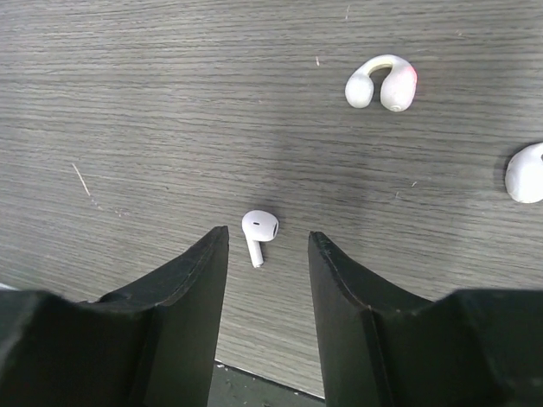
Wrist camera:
Is the separation between the point at (58, 174) and the camera under 40cm? Answer: Yes.
Is the separation between the point at (410, 20) and the camera under 6cm? Answer: No.
Is the separation between the point at (337, 316) and the camera under 20cm? Answer: Yes.
Is the separation between the point at (38, 117) and the camera under 50cm? Answer: Yes.
